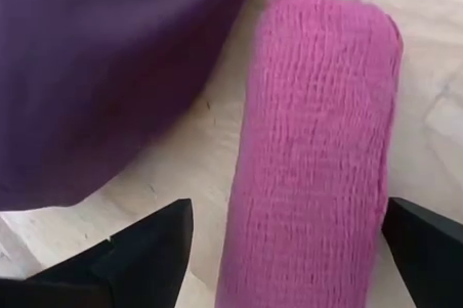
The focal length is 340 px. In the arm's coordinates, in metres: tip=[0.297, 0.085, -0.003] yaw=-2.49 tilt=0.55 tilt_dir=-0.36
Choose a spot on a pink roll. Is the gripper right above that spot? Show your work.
Pink roll: pixel (311, 142)
Going straight down, the gripper lands at: (288, 211)
Gap right in the picture ≈ 0.012 m
Gap up in the picture ≈ 0.019 m
Picture right, in the arm's axes = (cos(yaw), sin(yaw)) = (cos(-2.49), sin(-2.49)) = (-0.795, -0.606)
Picture up, in the arm's axes = (-sin(yaw), cos(yaw)) = (0.606, -0.795)
Move = gap right * picture right + gap up * picture up = 0.012 * (-0.795, -0.606) + 0.019 * (0.606, -0.795) = (0.002, -0.022) m
Goal = tip + move = (0.297, 0.085) + (0.002, -0.022) = (0.299, 0.063) m
Distance to move = sqrt(0.002^2 + (-0.022)^2) = 0.022 m
Lined up (within 0.02 m)? 0.022 >= 0.02, so no
